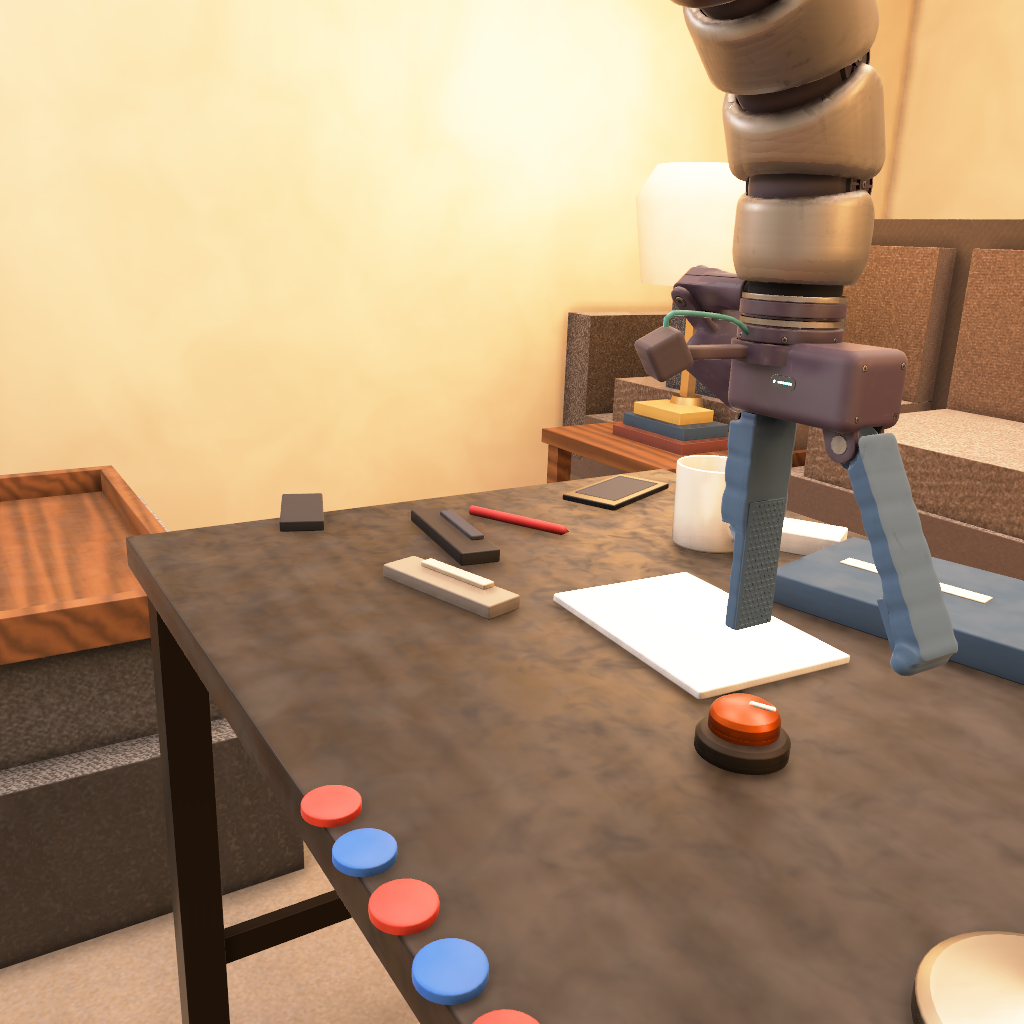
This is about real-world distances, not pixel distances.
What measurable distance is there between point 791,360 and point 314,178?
2.308 metres

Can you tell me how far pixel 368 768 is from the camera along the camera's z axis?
599mm

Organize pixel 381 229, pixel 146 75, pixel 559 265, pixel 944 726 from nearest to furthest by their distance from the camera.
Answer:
pixel 944 726 → pixel 146 75 → pixel 381 229 → pixel 559 265

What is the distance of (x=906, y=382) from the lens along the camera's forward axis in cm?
274.4

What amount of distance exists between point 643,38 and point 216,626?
111.78 inches

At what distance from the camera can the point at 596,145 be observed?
302.8cm

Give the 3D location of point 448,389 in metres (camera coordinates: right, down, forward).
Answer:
(-0.204, -0.393, 2.971)

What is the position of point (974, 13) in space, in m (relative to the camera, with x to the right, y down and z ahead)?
(1.716, -1.849, 3.438)

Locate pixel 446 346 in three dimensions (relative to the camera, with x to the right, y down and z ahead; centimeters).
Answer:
(-20.7, -52.3, 292.7)

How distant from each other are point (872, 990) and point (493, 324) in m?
2.703

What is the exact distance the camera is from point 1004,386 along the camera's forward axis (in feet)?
8.187

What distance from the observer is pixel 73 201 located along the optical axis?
7.479 ft

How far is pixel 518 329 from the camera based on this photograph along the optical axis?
3051 mm

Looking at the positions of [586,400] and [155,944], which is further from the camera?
[586,400]

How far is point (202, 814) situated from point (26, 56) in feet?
6.318

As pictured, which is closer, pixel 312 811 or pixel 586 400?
pixel 312 811

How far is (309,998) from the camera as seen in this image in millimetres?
1345

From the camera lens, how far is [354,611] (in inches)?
33.35

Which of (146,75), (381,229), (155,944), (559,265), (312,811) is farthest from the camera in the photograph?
(559,265)

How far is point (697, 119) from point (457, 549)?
8.960 ft

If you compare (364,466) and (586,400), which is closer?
(364,466)

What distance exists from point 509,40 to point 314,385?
118.8 cm

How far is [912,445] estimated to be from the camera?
212.3cm
